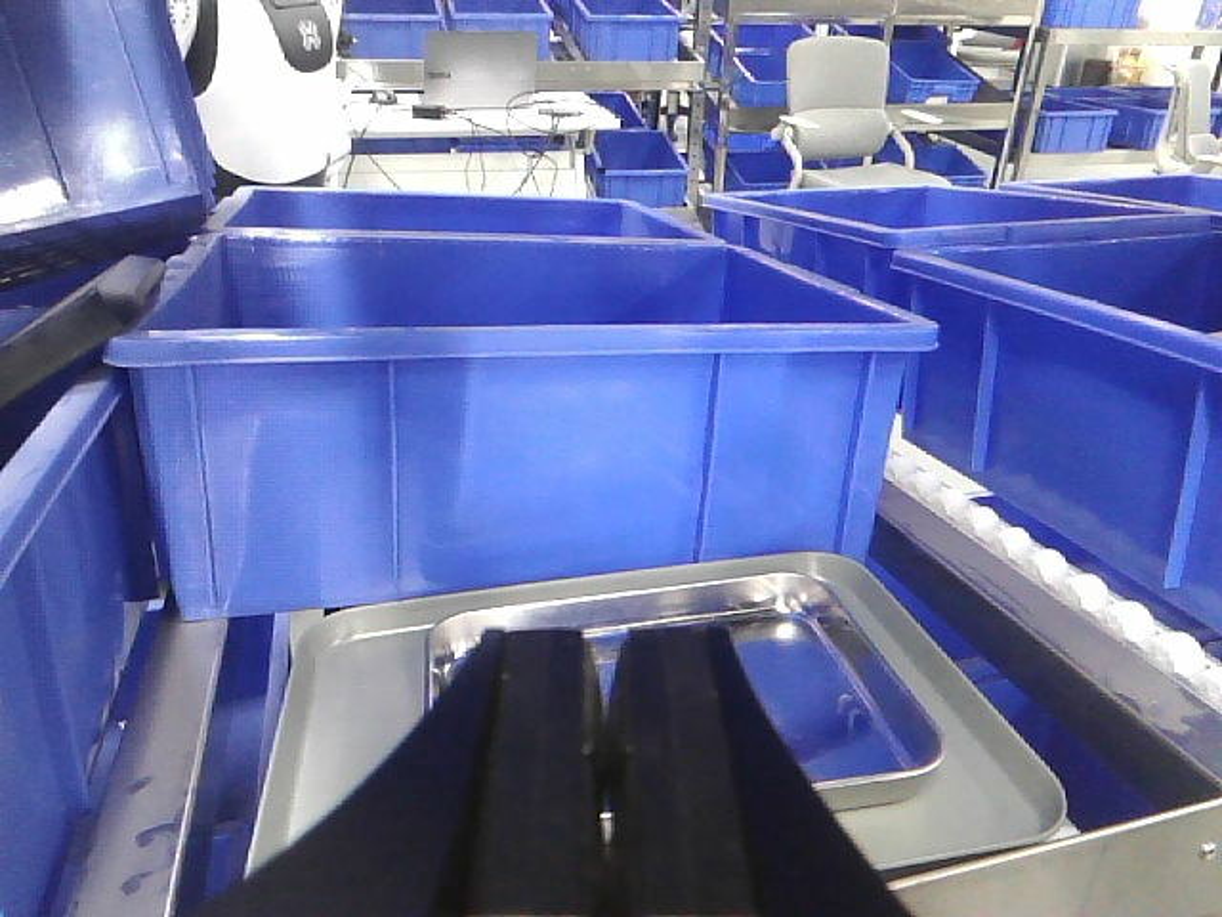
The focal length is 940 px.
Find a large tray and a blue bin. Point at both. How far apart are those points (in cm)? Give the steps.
Large tray: at (358, 686), depth ≈ 50.9 cm
Blue bin: at (396, 415), depth ≈ 52.7 cm
Gap in the image plane ≈ 14.6 cm
Depth gap = 52.7 − 50.9 = 1.8 cm
Straight-line distance = √(gap in the image plane² + depth gap²) = √(14.6² + 1.8²) = 14.7 cm
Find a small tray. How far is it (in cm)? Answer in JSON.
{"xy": [854, 726], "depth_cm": 48.5}
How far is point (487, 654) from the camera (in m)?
0.11
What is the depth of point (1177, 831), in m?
0.38
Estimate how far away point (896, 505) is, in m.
0.68
